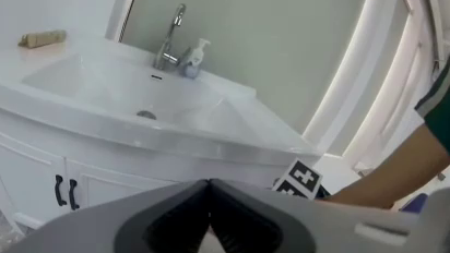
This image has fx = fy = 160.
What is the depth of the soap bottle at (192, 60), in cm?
67.1
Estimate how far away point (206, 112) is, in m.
0.689
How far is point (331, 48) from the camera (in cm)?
104.9
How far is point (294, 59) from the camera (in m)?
1.017
